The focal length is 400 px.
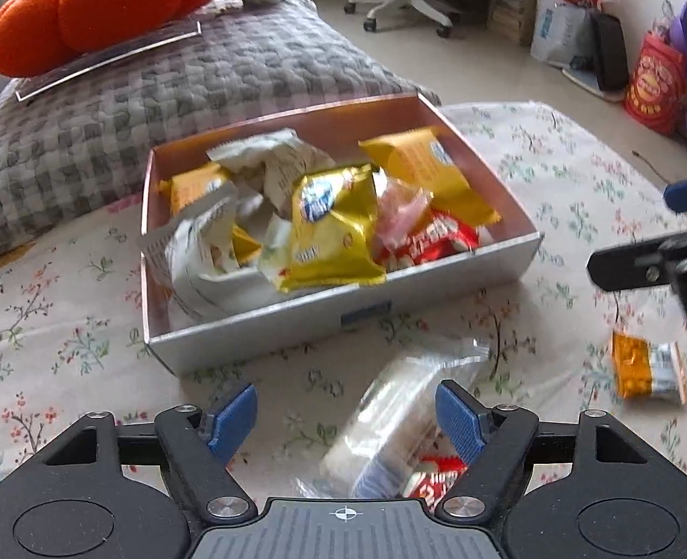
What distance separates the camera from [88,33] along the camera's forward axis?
0.992 ft

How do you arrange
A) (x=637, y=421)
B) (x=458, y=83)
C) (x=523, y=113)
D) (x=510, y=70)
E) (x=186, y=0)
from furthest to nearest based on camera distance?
(x=510, y=70) → (x=458, y=83) → (x=523, y=113) → (x=186, y=0) → (x=637, y=421)

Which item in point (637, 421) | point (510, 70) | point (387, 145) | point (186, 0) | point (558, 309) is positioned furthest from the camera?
point (510, 70)

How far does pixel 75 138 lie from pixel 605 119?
1505 mm

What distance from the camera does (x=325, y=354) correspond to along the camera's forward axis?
0.806 feet

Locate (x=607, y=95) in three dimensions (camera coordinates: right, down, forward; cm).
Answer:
(102.6, -73.0, 120.9)

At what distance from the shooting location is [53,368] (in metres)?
0.23

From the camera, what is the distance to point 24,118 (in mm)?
315

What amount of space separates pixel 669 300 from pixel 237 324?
0.35 m

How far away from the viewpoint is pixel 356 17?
5.346 feet

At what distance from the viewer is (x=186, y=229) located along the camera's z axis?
221 millimetres

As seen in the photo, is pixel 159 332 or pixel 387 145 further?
pixel 387 145

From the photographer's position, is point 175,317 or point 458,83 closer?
point 175,317

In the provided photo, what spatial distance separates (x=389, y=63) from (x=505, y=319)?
129.6 cm

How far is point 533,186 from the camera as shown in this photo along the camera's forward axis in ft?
1.14

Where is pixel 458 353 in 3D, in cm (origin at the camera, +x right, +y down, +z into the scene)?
(6.6, 4.2, 22.2)

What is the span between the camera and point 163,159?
1.029ft

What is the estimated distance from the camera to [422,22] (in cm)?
160.1

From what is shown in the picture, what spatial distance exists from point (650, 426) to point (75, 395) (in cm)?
39.1

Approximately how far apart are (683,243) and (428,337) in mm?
171

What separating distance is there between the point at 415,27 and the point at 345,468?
1884mm

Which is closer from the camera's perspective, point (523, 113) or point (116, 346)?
point (116, 346)

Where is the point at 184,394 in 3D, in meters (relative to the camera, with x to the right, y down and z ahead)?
(-0.098, 0.070, 0.228)
